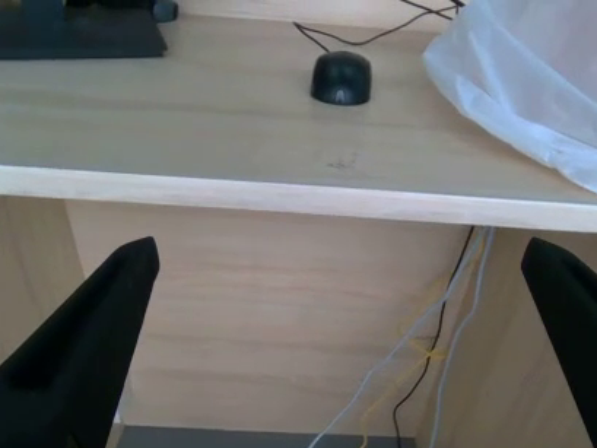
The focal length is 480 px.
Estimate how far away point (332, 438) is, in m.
1.10
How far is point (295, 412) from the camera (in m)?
1.08
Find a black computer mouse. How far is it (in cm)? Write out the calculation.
Location: (340, 88)
Edges: (313, 78), (371, 78)
Apparent span = 371 - 313 = 58 px
True span ~ 4.6 cm
Depth = focal length * true span / apparent span = 480 * 4.6 / 58 = 38.1 cm
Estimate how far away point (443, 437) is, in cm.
93.1
